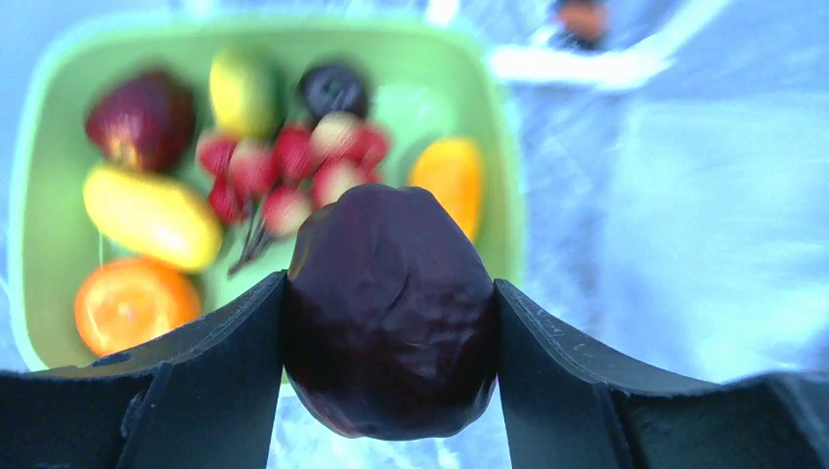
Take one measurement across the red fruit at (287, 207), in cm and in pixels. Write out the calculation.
Real size ~ 3.7 cm
Edges: (269, 230), (300, 192)
Size in pixels = sqrt((300 - 269)**2 + (230 - 192)**2) = 49 px
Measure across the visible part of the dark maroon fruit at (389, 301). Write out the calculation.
Real size ~ 7.5 cm
Edges: (389, 188), (389, 440)
Size in pixels = 440 - 188 = 252 px
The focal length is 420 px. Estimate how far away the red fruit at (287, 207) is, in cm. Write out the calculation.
Distance from the camera = focal length * real size / size in pixels = 420 * 3.7 / 49 = 31.7 cm
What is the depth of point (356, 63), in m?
0.37
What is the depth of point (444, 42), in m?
0.34
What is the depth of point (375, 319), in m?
0.11
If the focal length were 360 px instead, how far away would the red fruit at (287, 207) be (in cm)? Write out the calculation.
Distance from the camera = focal length * real size / size in pixels = 360 * 3.7 / 49 = 27.2 cm
